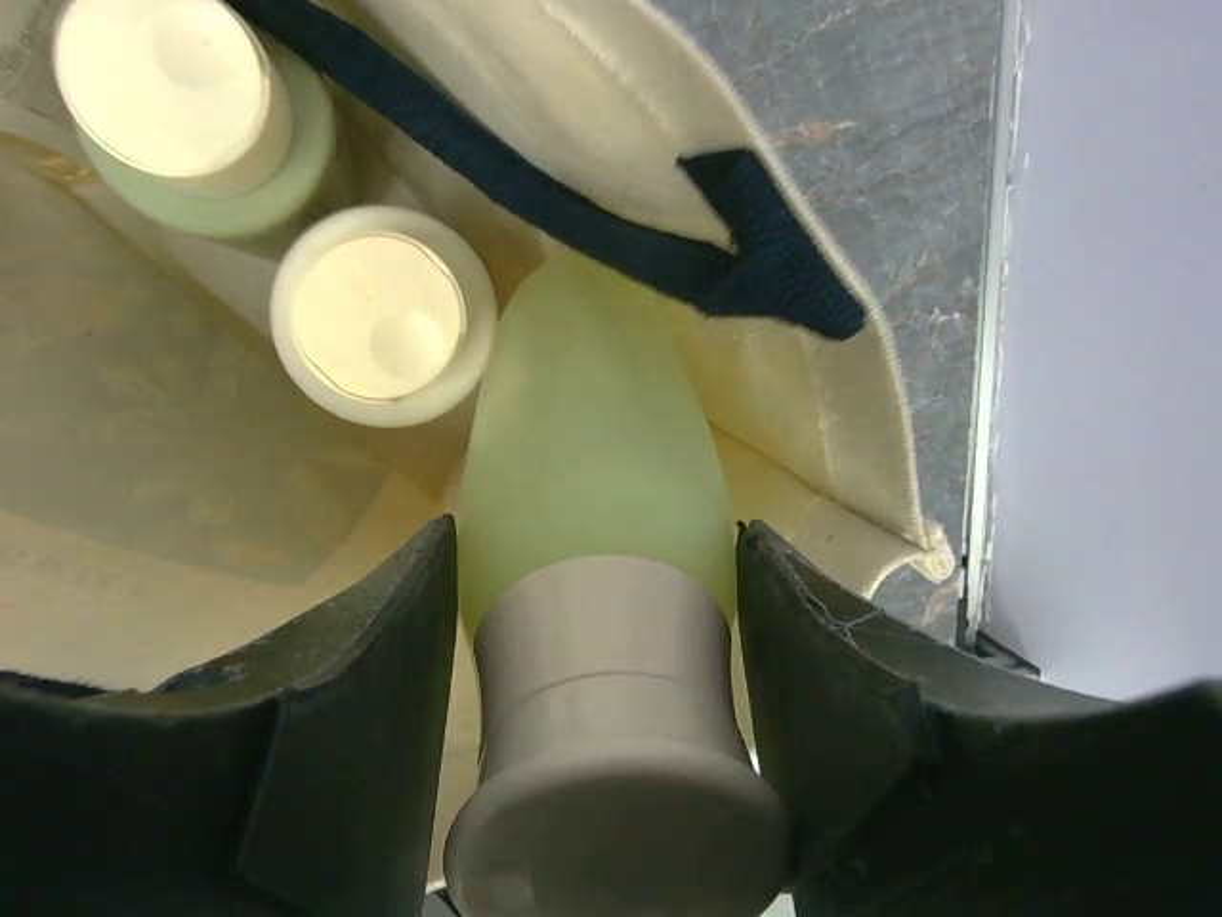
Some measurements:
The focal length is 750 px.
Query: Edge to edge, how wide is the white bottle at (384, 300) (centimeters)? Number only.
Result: 6.0
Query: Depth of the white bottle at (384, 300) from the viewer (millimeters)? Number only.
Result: 201
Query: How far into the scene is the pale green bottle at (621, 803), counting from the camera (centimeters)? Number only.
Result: 8.8
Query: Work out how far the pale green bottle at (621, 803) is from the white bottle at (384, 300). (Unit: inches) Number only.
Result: 6.1
